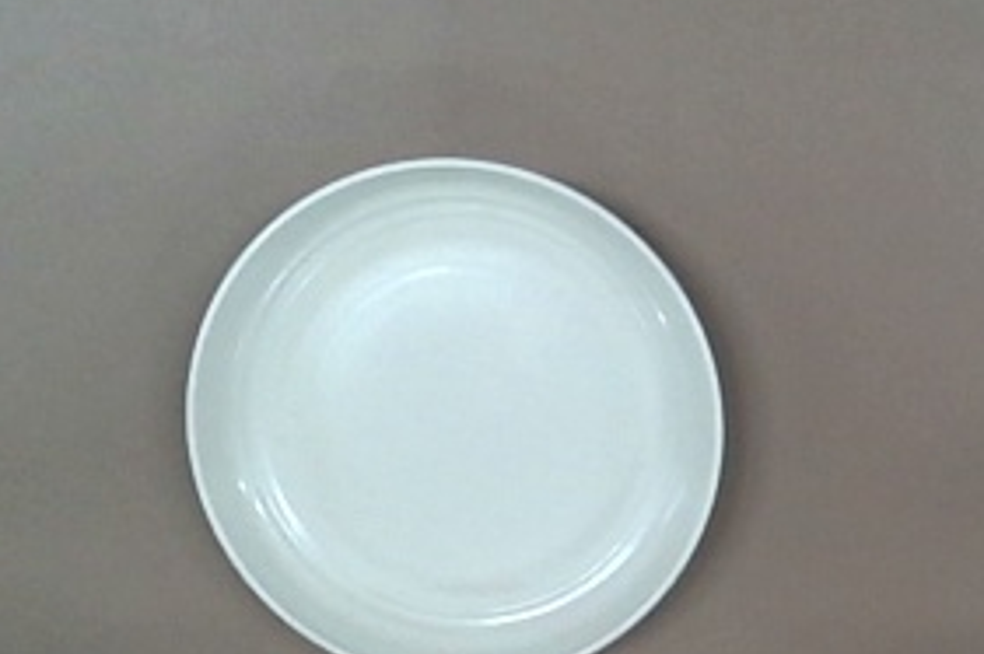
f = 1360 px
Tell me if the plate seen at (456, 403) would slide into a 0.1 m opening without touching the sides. No.
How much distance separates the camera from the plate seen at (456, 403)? 0.52 m.
